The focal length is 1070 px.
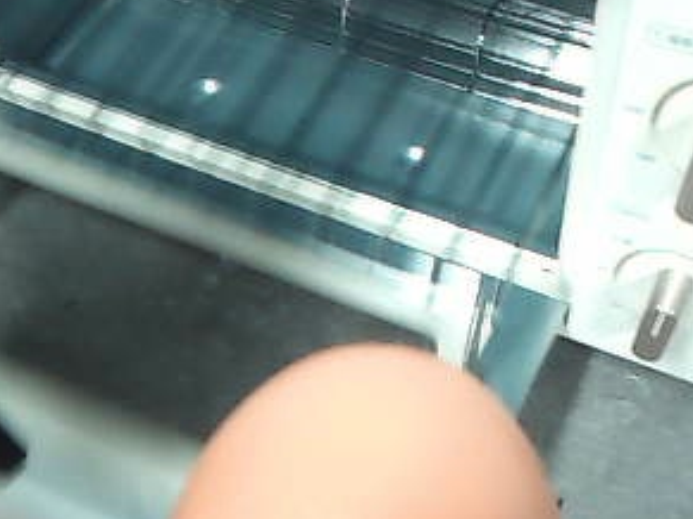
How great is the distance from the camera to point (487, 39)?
47.3cm

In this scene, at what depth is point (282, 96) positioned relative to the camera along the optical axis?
483mm

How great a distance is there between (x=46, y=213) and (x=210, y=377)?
4.54 inches

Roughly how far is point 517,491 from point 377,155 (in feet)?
1.20

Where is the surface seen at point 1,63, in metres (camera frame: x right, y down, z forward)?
(-0.147, -0.083, 0.466)

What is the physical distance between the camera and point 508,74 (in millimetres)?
468

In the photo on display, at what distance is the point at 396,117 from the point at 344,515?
1.268 feet

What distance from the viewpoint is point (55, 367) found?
432 millimetres

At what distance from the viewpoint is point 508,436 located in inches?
4.19

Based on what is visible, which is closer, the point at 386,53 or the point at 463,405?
the point at 463,405

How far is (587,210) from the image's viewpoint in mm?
335

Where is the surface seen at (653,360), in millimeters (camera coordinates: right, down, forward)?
(100, 33, 347)

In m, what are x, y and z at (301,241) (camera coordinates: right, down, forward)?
(-0.018, -0.007, 0.428)

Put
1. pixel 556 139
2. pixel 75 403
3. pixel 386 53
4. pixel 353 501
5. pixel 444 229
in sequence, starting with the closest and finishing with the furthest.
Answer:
pixel 353 501 → pixel 444 229 → pixel 75 403 → pixel 556 139 → pixel 386 53

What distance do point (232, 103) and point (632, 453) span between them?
0.751 feet

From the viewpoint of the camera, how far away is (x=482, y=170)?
450 mm

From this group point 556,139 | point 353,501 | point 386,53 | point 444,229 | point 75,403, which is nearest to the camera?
point 353,501

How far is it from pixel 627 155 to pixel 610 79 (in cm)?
2.6

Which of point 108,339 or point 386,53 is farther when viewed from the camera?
point 386,53

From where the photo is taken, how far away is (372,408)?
103 mm

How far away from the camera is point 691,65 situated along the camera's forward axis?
0.27 meters

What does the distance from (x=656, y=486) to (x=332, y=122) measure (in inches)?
8.05

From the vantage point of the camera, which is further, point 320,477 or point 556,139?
point 556,139
